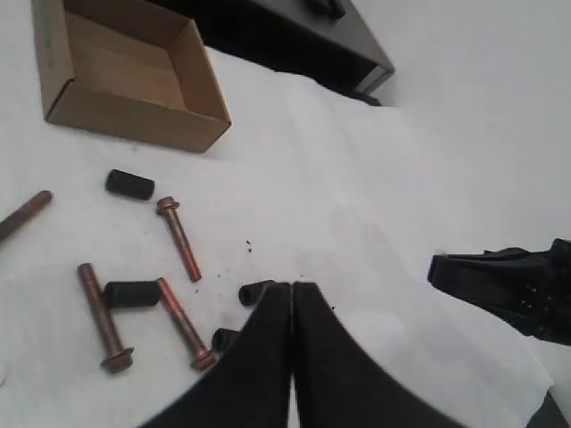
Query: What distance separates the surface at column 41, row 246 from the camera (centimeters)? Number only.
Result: 29.1
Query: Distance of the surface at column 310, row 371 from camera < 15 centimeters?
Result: yes
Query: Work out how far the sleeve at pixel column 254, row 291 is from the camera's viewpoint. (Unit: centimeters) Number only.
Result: 37.4
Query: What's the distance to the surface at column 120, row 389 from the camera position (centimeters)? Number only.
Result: 27.3
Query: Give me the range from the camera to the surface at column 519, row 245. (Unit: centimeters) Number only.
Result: 78.1
